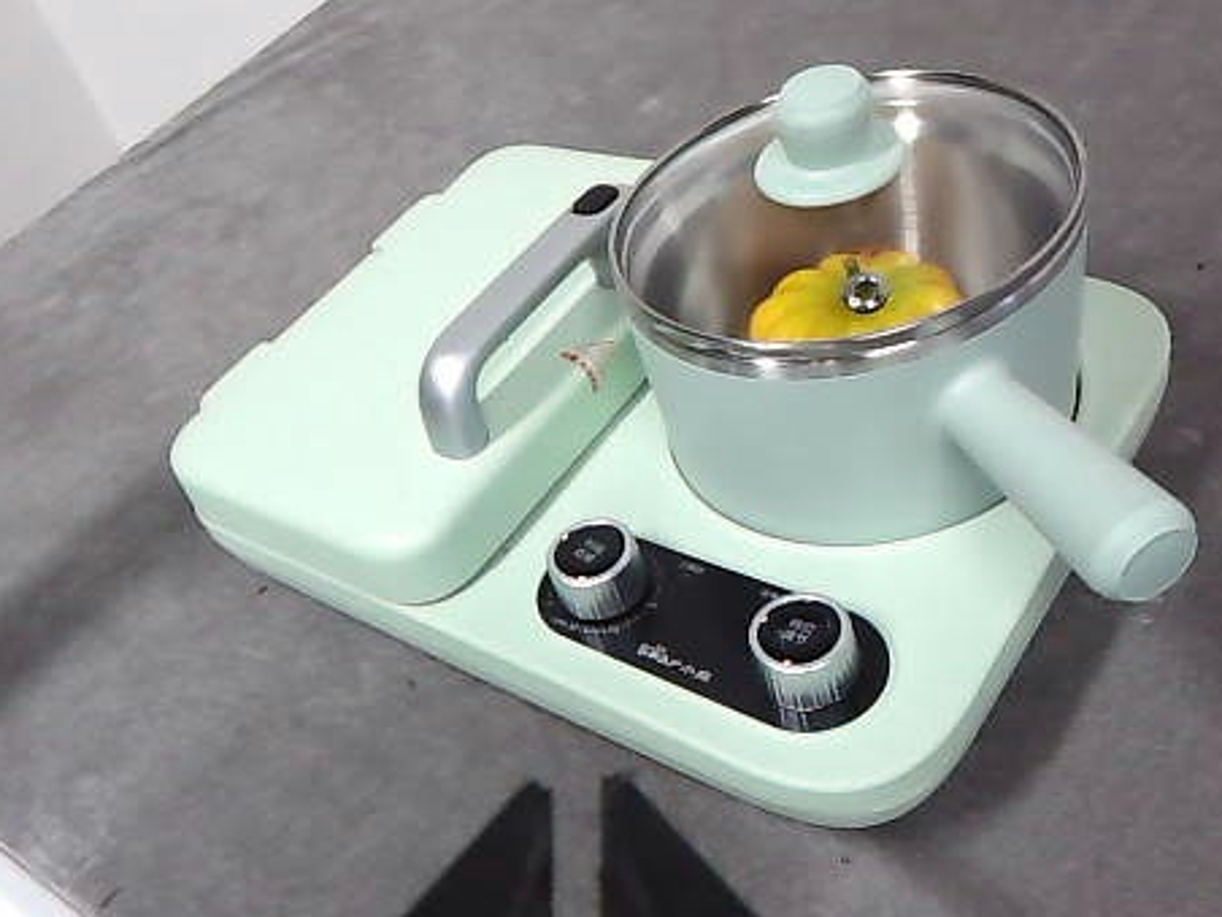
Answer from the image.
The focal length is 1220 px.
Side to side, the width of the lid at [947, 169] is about 10.0 centimeters.
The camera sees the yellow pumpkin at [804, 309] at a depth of 43.4 centimeters.
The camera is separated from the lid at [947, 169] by 42.8 centimeters.
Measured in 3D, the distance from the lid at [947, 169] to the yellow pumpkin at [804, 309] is 6.8 centimeters.
